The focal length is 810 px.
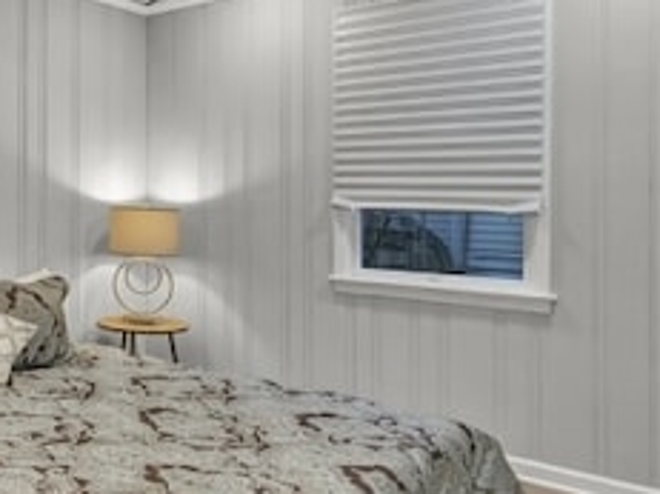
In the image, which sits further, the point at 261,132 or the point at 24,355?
the point at 261,132

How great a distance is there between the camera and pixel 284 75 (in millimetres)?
4281

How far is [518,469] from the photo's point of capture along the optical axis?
379 centimetres

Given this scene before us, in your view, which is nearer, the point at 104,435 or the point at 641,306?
the point at 104,435

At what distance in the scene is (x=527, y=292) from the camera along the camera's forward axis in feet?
12.3

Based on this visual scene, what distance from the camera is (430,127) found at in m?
3.90

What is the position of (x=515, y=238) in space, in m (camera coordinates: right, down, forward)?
(0.78, -0.05, 3.82)

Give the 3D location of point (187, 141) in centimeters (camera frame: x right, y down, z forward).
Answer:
(-86, -63, 464)

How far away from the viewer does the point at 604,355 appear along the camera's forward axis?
362 cm

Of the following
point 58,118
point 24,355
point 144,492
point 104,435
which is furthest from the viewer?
point 58,118

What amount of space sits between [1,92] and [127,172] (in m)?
0.99

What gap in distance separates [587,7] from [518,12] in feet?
0.88

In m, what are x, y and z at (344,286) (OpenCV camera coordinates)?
(0.04, 0.19, 4.17)

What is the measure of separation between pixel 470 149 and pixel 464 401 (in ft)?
3.74

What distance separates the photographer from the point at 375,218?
419 cm

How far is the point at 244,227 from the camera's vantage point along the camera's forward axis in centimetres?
447

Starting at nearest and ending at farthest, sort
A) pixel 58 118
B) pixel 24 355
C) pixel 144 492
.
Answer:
pixel 144 492 < pixel 24 355 < pixel 58 118

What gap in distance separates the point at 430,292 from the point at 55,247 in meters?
1.97

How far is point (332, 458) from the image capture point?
2539 millimetres

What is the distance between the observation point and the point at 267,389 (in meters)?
3.24

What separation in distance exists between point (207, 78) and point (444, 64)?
1404 millimetres

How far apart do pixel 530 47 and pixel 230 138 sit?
5.41 feet
